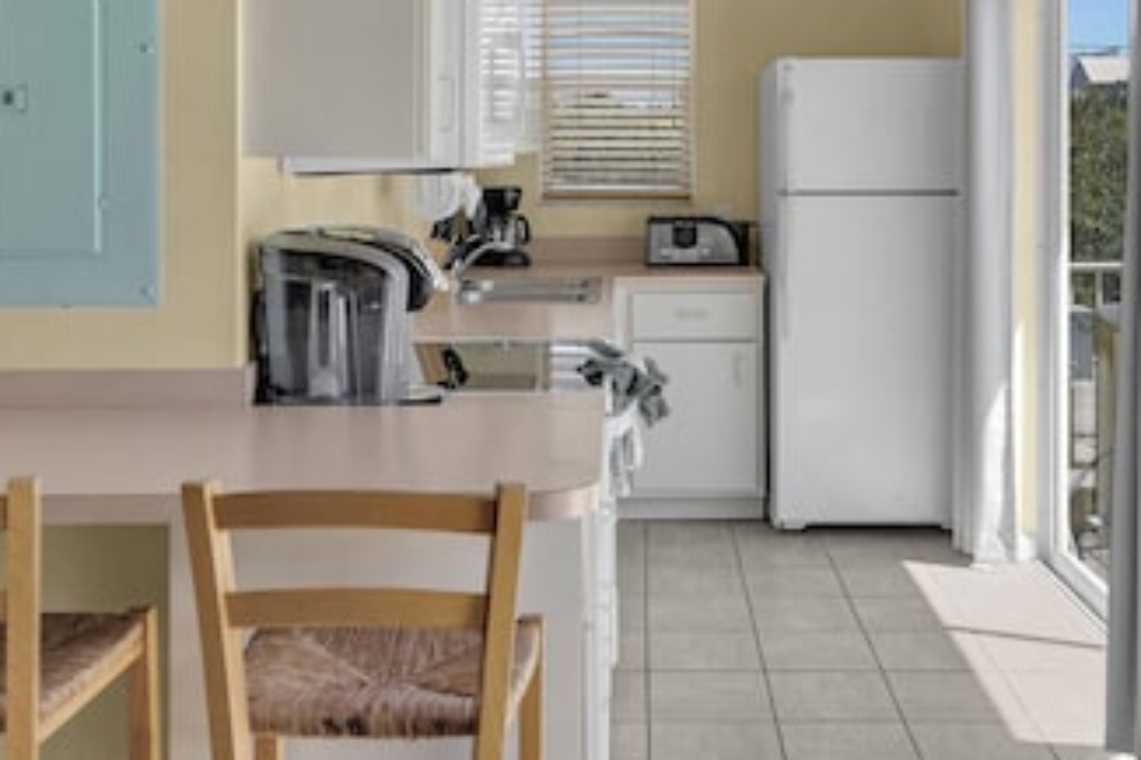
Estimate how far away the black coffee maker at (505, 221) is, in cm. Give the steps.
Opposite edges: (501, 184), (501, 267)
Real size ~ 30.8 cm
Size in the image = 267 - 184 = 83 px
Focal length ~ 1550 px
Distance from the camera = focal length * real size / size in the image = 1550 * 30.8 / 83 = 575.2 cm
